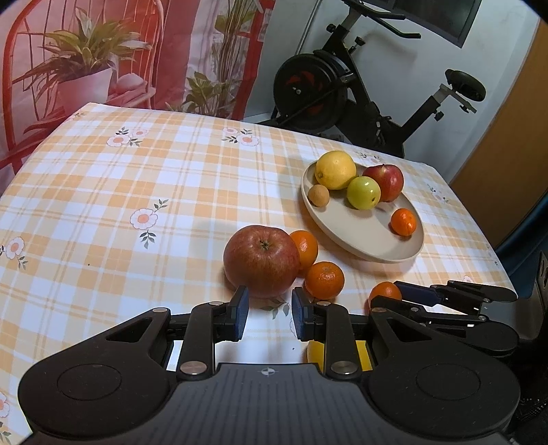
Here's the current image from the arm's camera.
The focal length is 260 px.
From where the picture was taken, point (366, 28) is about 1.056 meters away.
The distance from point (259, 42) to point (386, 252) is 0.904 meters.
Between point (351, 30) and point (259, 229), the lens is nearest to point (259, 229).
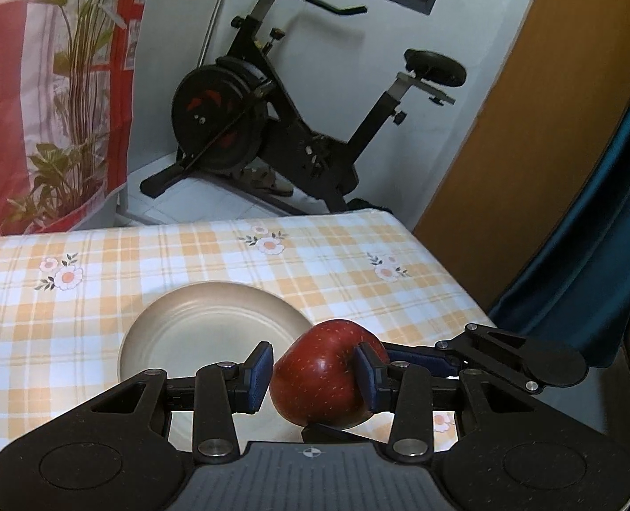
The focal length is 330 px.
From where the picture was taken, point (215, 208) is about 1.307 meters away.
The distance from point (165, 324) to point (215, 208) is 1.079 meters.
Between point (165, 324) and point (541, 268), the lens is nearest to point (165, 324).
